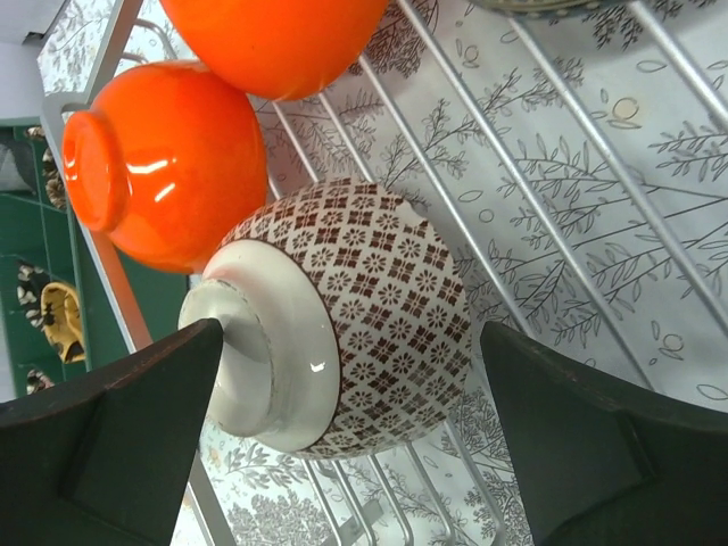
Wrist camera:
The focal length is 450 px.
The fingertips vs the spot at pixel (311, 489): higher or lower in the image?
higher
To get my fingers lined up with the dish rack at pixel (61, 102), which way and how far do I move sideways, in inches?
left 7 inches
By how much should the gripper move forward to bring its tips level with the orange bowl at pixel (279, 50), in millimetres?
approx. 77 millimetres
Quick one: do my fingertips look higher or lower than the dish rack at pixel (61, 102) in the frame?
lower
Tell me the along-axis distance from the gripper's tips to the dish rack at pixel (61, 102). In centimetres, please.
approx. 16 centimetres
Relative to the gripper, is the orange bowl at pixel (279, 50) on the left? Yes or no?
yes
